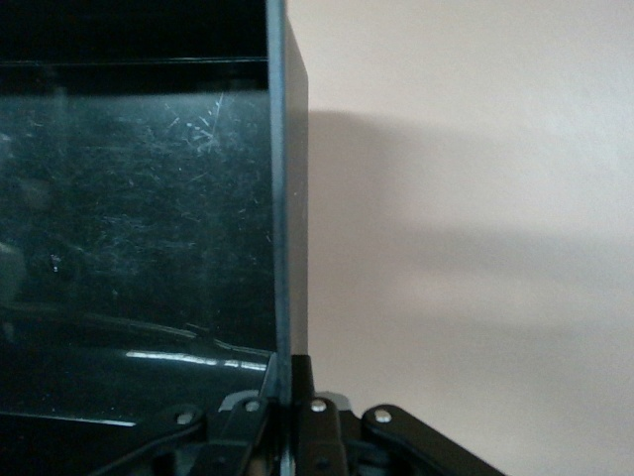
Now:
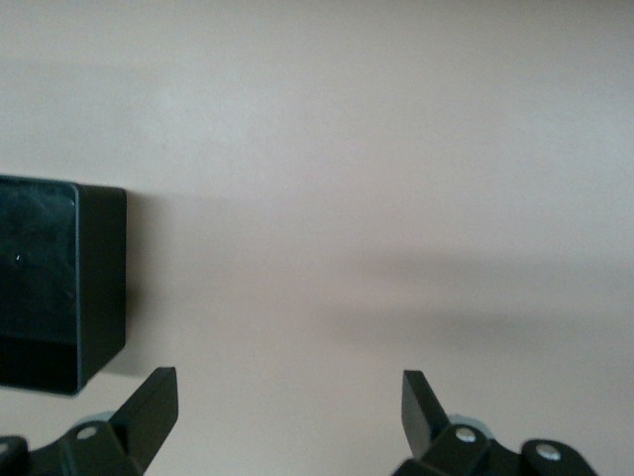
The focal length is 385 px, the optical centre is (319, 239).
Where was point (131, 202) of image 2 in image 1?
out of view
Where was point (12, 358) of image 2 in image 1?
out of view
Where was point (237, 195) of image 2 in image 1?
out of view
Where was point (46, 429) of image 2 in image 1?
out of view
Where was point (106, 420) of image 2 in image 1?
on the gripper
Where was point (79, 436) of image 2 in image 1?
on the gripper
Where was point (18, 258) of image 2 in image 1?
out of view
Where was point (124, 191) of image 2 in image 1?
out of view
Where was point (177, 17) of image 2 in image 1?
out of view
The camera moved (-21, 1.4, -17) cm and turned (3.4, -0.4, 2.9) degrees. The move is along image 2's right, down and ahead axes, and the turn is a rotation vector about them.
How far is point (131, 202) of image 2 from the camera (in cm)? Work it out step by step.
Match in image 1: out of view, so can't triangulate
Depth ≈ 49.5 cm
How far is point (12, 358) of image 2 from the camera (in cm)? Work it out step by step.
Match in image 1: out of view, so can't triangulate
Depth ≈ 48.0 cm
